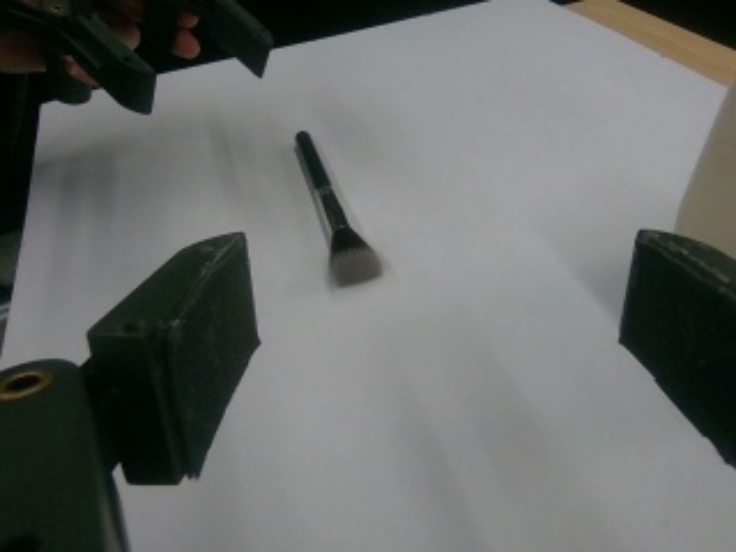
Operator: What's the distance from my viewpoint to the brush located at (330, 212)? Give it in cm.
Robot: The brush located at (330, 212) lies at roughly 28.9 cm from the camera.
Operator: Is the separation between pixel (571, 373) and the camera under 30 cm?
Robot: yes
Operator: In terms of distance from the camera, by what margin does pixel (136, 155) exceed pixel (309, 201)? Give it in cm.
Robot: Relative to the camera, pixel (136, 155) is deeper than pixel (309, 201) by 6.5 cm.
Operator: What's the distance from my viewpoint to pixel (578, 173)? Give it in cm.
Robot: Pixel (578, 173) sits 30.8 cm from the camera.
Operator: closer to camera: pixel (380, 447) or pixel (387, 180)?
Robot: Looking at pixel (380, 447) and pixel (387, 180), what sits nearer the lens is pixel (380, 447).
